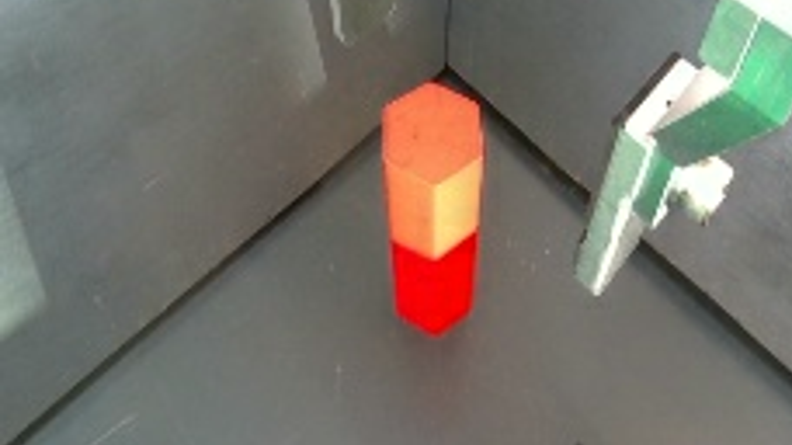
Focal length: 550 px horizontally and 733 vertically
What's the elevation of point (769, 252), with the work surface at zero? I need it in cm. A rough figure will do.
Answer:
4 centimetres
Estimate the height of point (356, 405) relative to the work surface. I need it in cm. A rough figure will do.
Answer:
0 centimetres
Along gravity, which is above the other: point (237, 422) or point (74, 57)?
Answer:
Point (74, 57)
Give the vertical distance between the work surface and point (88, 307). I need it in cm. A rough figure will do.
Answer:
3 centimetres
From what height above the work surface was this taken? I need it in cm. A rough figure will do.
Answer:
28 centimetres
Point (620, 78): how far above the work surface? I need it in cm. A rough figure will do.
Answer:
5 centimetres
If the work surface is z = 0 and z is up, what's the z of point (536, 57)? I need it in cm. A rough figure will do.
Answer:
4 centimetres
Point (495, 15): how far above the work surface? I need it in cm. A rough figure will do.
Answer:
4 centimetres
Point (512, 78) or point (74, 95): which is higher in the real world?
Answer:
Point (74, 95)
